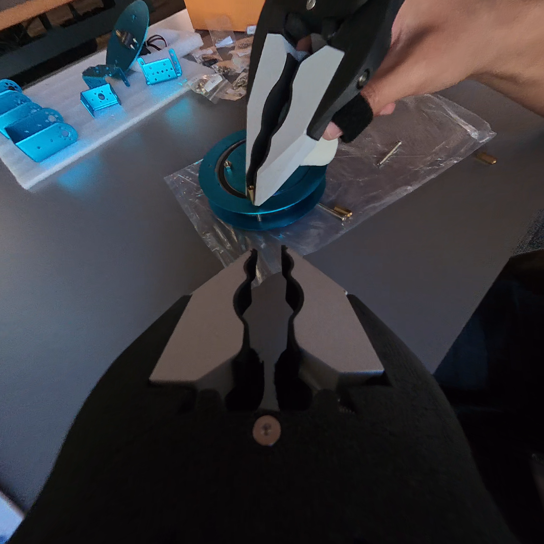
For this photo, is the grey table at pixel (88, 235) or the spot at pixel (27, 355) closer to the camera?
spot at pixel (27, 355)
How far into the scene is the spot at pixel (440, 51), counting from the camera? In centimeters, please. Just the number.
14.0
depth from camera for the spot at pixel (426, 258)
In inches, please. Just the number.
7.1
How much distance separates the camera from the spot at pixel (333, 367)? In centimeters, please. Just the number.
6.7
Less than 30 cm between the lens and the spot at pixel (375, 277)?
Yes.
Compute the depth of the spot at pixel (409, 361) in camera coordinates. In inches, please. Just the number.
2.7
